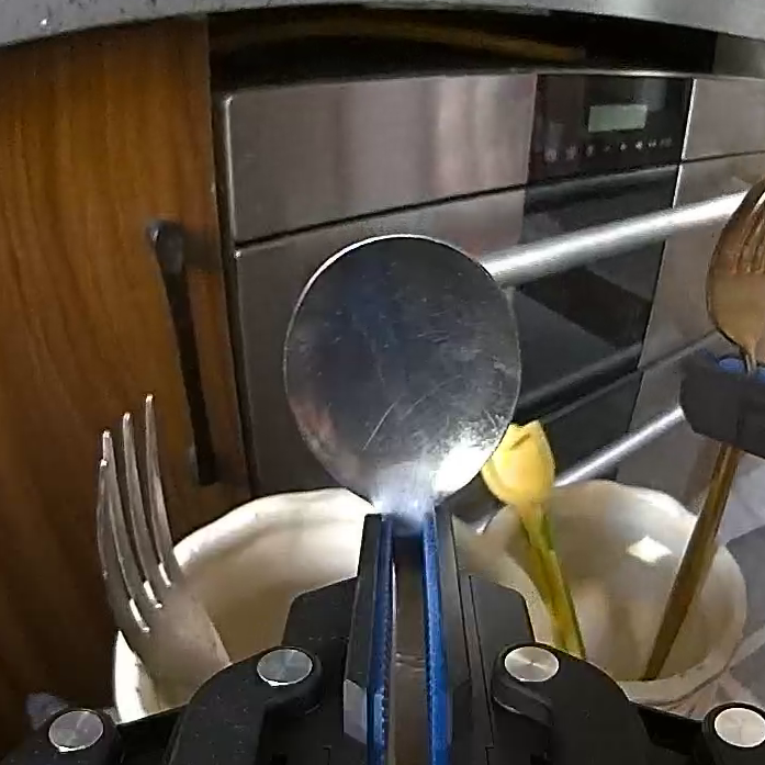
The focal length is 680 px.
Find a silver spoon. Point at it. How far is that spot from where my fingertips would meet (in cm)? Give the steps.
Where the fingertips would meet: pixel (409, 544), depth ≈ 13.1 cm
Silver spoon: pixel (401, 349), depth ≈ 11.3 cm
Forward = object depth − fingertip depth = 11.3 − 13.1 = -1.8 cm
Right of the fingertips ≈ -0.1 cm
Down from the fingertips ≈ -3.8 cm
Straight-line distance = √(forward² + right² + down²) = √((-1.8)² + (-0.1)² + (-3.8)²) = 4.2 cm
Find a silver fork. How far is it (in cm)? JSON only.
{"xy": [164, 621], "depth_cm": 12.1}
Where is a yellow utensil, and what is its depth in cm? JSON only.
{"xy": [522, 468], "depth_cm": 18.9}
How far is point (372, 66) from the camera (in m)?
0.339
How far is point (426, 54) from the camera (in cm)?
37.7
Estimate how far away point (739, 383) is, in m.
0.151
